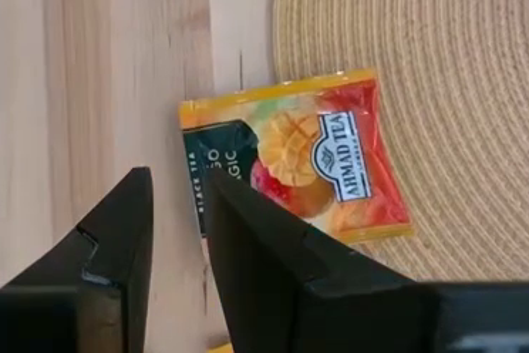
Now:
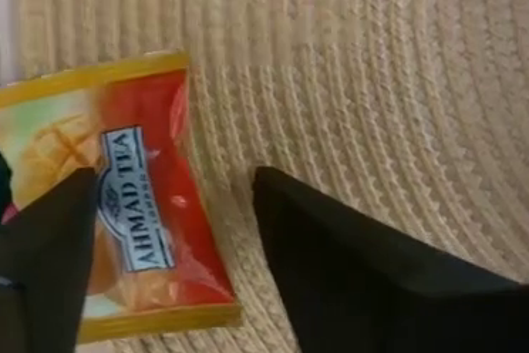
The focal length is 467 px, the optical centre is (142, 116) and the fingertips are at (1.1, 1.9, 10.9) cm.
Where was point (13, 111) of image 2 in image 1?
[259, 104]
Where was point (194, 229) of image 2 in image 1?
[384, 174]
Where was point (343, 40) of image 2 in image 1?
[484, 63]
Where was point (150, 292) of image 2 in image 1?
[349, 217]
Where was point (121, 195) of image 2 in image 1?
[336, 153]
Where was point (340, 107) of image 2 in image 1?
[487, 102]
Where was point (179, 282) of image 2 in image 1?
[373, 207]
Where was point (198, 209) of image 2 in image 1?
[388, 162]
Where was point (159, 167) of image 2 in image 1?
[364, 135]
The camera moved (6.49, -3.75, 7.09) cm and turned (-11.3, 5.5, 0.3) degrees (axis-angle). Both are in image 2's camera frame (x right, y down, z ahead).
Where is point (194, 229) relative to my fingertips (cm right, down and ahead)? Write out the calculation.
Match in image 1: (384, 174)
Lens distortion: small
Corrected for the turn = (384, 174) rotated by (11.3, -5.5, -0.3) degrees = (329, 80)
Parallax in y = 80 - 229 = -149 px
Pixels from centre = 80 - 116 = -36 px
Depth = (focal length × move down - pixels from centre × move ahead) / parallax = (467 × (-3.75) - (-36) × 7.09) / (-149) = (-1751.25 - (-255.24)) / (-149) = -1496.01 / (-149) = 10.0 cm
Right of the camera = (x - centre x) × depth / focal length = (194 - 142) × 10.0 / 467 = 1.1 cm
Down from the camera = (y - centre y) × depth / focal length = (229 - 116) × 10.0 / 467 = 2.4 cm
From the fingertips = (right, down, depth) - fingertips = (1.1, 2.4, 10.0) - (1.1, 1.9, 10.9) = (0.0, 0.5, -0.9) cm
Would closing now pinch that exact spot? yes
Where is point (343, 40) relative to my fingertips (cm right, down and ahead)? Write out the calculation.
Match in image 1: (484, 63)
Lens distortion: too large to triangulate
Depth ≈ 10.5 cm
Right of the camera = (x - centre x) × depth / focal length = (343 - 142) × 10.5 / 467 = 4.5 cm
Down from the camera = (y - centre y) × depth / focal length = (40 - 116) × 10.5 / 467 = -1.7 cm
From the fingertips = (right, down, depth) - fingertips = (4.5, -1.7, 10.5) - (1.1, 1.9, 10.9) = (3.4, -3.6, -0.4) cm
Would closing now pinch that exact spot? no
